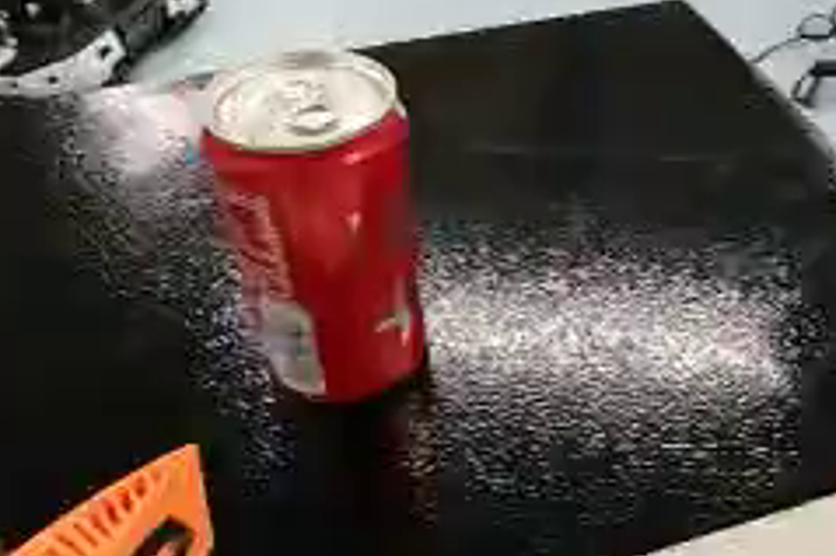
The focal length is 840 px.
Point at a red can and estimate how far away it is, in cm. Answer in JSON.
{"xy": [309, 124], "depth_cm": 22.5}
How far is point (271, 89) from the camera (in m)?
0.239
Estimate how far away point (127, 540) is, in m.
0.148
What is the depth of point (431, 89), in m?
0.438
